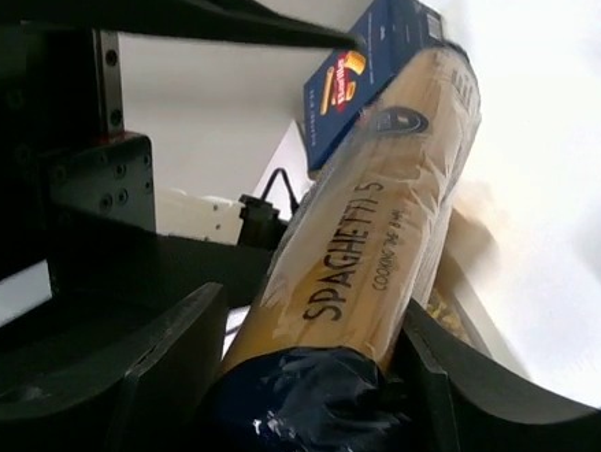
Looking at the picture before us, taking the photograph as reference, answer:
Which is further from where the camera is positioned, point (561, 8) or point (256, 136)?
point (256, 136)

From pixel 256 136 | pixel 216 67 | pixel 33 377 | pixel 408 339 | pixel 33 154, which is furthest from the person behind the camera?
pixel 256 136

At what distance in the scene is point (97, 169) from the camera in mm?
182

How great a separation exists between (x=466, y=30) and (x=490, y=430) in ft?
1.927

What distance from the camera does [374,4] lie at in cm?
60.7

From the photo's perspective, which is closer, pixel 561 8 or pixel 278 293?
pixel 278 293

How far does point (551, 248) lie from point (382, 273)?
330mm

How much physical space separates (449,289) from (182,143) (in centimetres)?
58.5

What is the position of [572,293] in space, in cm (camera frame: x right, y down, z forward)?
(19.2, 4.8, 37.0)

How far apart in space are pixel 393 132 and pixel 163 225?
0.422 m

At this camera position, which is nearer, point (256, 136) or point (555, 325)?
point (555, 325)

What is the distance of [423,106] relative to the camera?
0.588 feet

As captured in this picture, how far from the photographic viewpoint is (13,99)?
15.5cm

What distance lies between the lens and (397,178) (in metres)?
0.142

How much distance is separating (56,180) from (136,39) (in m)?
0.700

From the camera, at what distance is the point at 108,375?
84mm

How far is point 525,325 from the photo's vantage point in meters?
0.400

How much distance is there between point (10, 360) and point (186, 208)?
17.10 inches

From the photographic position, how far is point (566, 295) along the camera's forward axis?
14.74 inches

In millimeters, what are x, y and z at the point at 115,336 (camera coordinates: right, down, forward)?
(-53, 32, 157)

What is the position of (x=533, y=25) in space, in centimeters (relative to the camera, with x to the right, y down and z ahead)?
(21.2, -18.3, 47.7)

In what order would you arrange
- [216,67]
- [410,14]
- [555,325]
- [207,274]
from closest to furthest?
[207,274]
[555,325]
[410,14]
[216,67]

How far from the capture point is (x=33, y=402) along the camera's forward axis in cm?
6.9
